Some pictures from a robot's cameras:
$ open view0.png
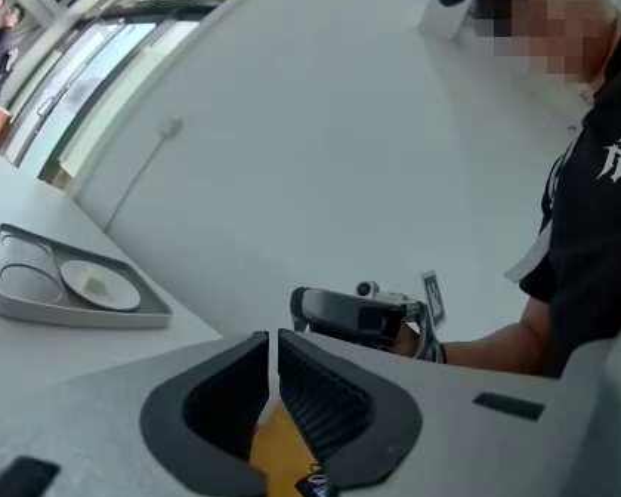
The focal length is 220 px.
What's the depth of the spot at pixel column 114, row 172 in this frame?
69.0 cm

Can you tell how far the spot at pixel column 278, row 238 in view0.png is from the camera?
68.7 cm

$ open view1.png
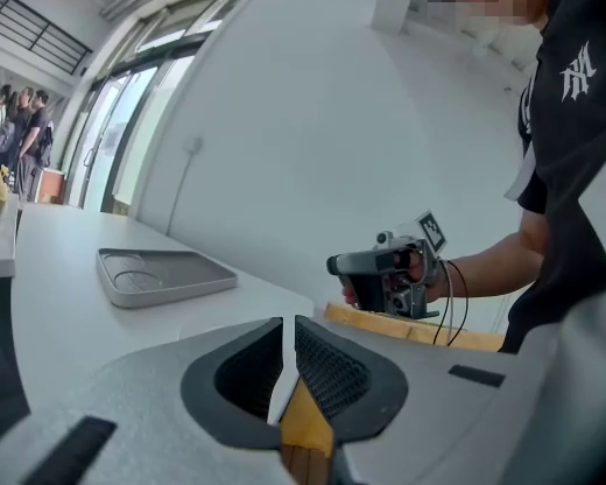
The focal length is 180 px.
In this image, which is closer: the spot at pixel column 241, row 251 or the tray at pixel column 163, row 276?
The tray at pixel column 163, row 276

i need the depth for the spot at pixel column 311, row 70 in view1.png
70.6 cm

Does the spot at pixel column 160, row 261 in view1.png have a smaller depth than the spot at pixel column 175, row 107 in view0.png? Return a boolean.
True

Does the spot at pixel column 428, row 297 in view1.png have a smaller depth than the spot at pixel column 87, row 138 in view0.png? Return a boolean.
True

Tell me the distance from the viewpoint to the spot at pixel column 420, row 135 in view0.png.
76.3 cm

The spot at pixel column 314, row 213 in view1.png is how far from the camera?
72.5 cm

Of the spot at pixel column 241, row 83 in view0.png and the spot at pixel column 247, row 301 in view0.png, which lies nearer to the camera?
The spot at pixel column 247, row 301 in view0.png

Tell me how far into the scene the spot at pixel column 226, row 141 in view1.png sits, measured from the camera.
74.8 cm

